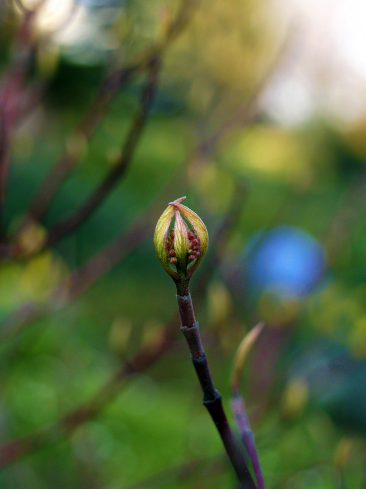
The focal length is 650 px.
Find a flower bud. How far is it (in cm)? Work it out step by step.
Pixel: (180, 240)
Edges: (178, 199), (182, 279)
Size in pixels = √((182 - 178)² + (279 - 199)²) = 80 px
Actual size ≈ 1.6 cm
Depth = focal length · actual size / size in pixels = 650 · 1.6 / 80 = 13.0 cm
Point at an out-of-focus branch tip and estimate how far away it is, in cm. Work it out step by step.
Pixel: (244, 354)
Edges: (232, 392), (258, 323)
Size in pixels = √((258 - 232)² + (392 - 323)²) = 74 px
Actual size ≈ 1.8 cm
Depth = focal length · actual size / size in pixels = 650 · 1.8 / 74 = 15.8 cm
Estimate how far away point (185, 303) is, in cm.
13.6
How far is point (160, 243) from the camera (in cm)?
13.2
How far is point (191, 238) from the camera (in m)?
0.13
